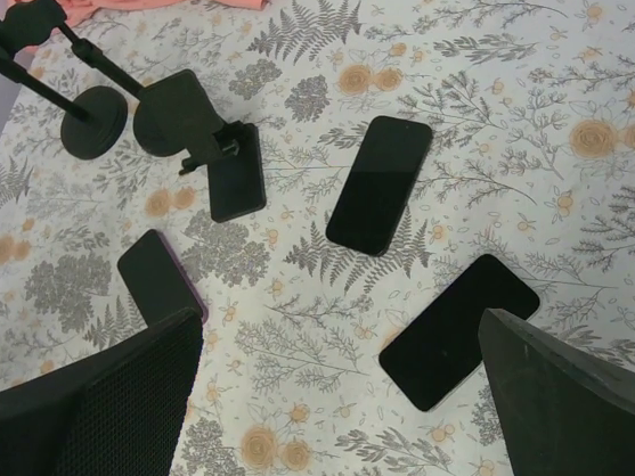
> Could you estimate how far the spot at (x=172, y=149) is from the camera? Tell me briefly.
I'd say 64.5 cm.
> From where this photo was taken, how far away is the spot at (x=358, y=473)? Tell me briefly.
Roughly 43.8 cm.
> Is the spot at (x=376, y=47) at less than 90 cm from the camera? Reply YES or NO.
YES
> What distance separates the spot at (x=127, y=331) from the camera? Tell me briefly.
Approximately 59.7 cm.
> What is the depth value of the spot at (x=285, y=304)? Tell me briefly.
Approximately 52.1 cm.
